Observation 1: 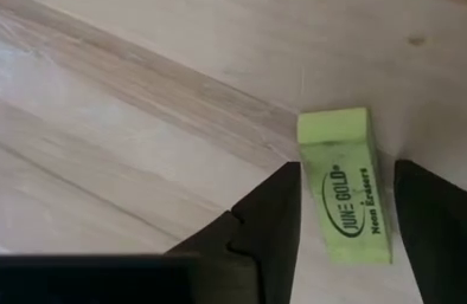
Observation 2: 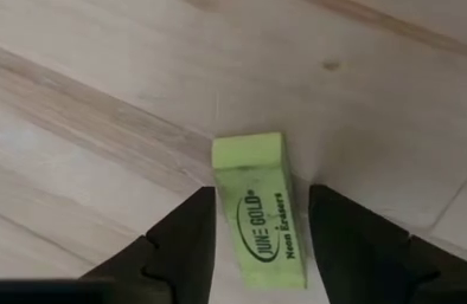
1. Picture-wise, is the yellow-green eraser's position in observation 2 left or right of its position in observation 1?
left
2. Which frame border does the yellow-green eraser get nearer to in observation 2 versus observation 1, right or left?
left
